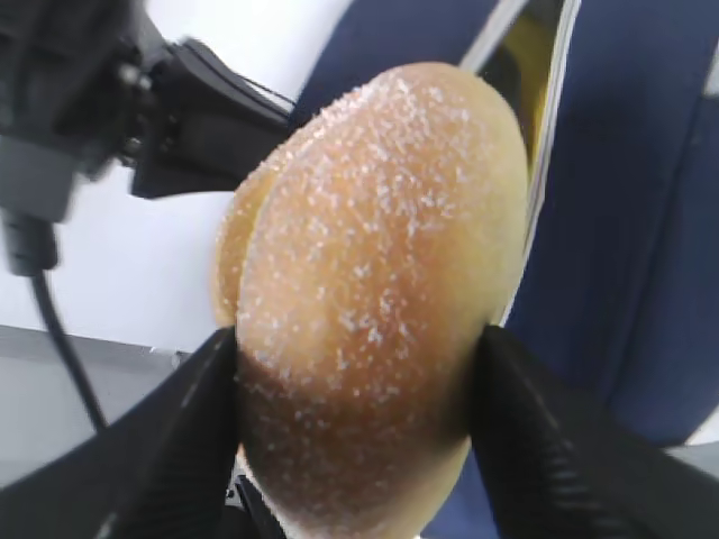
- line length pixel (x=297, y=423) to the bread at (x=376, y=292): 2.7 cm.
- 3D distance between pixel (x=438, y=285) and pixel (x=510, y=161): 3.7 cm.
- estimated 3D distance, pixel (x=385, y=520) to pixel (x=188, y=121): 14.7 cm.
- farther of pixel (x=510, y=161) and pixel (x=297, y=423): Pixel (x=510, y=161).
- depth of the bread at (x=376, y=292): 9.4 cm.
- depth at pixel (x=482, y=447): 10.9 cm.
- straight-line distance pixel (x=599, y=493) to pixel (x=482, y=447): 4.7 cm.
